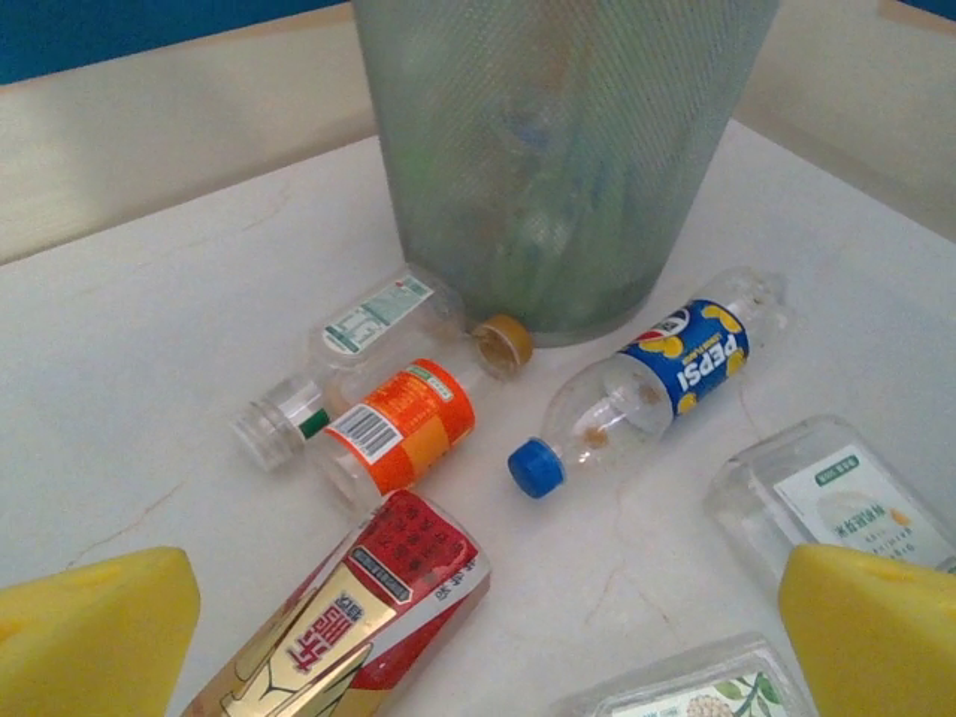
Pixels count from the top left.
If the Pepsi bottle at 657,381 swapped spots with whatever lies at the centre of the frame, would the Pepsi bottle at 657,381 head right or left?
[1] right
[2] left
2
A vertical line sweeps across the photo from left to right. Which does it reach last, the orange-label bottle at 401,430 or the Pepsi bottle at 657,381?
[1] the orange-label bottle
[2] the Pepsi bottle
2
